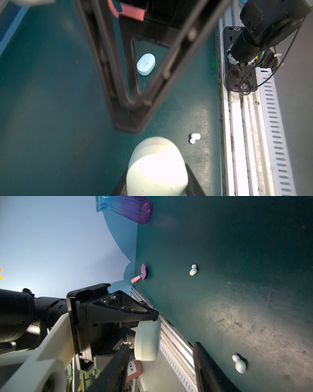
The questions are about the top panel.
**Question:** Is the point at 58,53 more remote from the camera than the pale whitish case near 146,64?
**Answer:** Yes.

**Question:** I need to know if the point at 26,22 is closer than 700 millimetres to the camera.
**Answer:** Yes.

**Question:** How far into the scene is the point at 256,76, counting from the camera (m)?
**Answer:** Approximately 0.286 metres.

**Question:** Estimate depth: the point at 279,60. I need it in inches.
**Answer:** It's roughly 11.9 inches from the lens.

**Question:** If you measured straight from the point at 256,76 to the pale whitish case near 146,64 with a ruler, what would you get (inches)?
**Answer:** Estimated: 11.4 inches.

